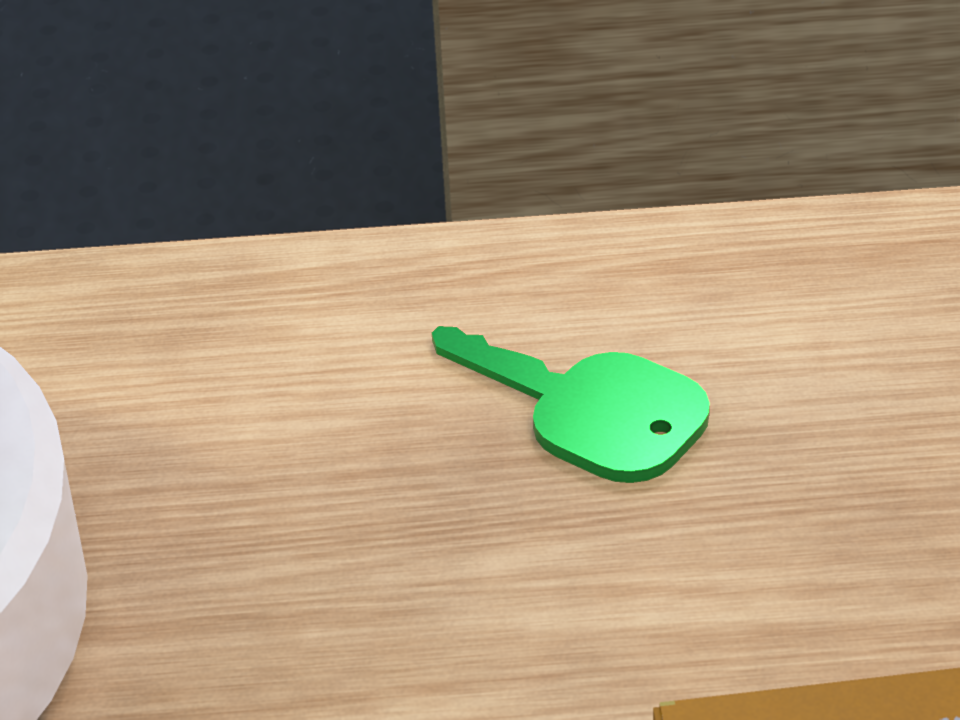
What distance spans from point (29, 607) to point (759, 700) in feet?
0.371

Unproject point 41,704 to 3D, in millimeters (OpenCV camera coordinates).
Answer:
(-70, 55, 418)

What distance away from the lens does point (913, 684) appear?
0.403 meters

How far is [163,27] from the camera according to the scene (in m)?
2.169

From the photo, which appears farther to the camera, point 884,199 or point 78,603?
point 884,199

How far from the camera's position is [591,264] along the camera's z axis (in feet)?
1.653

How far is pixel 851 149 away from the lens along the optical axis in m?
1.543

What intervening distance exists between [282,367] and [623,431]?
66mm

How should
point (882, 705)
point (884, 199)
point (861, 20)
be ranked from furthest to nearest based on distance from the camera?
point (861, 20)
point (884, 199)
point (882, 705)

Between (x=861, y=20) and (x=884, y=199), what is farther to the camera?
(x=861, y=20)

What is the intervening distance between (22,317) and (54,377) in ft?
0.064

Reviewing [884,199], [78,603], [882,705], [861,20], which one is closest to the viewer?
[882,705]

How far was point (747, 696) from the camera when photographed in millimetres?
402

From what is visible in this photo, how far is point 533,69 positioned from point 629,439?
1.046 m

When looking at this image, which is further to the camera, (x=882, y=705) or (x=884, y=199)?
(x=884, y=199)

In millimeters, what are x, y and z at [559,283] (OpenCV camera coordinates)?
(15, -15, 500)

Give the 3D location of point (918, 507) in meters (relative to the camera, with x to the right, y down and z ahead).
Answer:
(0.075, 0.025, 0.451)

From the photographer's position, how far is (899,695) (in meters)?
0.401

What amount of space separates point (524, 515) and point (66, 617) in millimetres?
82

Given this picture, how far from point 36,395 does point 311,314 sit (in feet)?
0.251

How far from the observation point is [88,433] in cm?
47.4

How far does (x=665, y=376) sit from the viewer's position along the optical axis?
474 mm

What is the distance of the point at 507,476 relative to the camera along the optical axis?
46.1cm
